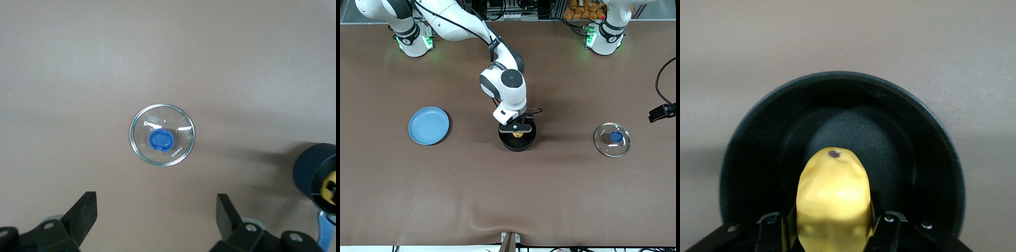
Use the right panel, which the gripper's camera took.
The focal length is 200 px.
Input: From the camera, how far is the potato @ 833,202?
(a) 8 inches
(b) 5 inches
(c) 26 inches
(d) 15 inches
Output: (b) 5 inches
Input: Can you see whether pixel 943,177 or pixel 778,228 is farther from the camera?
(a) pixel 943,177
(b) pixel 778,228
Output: (a) pixel 943,177
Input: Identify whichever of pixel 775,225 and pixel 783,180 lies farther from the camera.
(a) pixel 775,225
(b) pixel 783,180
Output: (b) pixel 783,180
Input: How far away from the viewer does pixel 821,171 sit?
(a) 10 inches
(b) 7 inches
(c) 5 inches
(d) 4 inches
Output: (c) 5 inches
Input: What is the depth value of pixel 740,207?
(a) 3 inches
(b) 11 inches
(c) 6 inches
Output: (c) 6 inches
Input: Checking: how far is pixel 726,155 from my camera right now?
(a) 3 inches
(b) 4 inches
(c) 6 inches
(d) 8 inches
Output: (c) 6 inches
